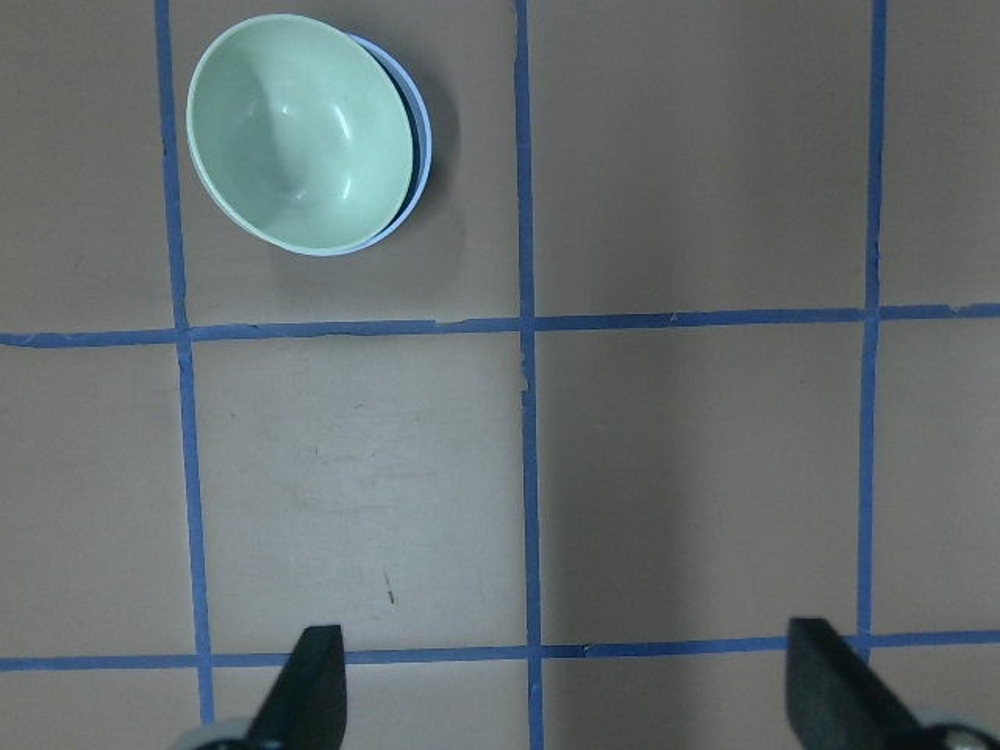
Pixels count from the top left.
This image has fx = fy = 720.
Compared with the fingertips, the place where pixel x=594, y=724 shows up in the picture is lower.
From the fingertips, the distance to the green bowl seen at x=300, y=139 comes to 16 inches.
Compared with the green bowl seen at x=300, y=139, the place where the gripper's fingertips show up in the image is lower.
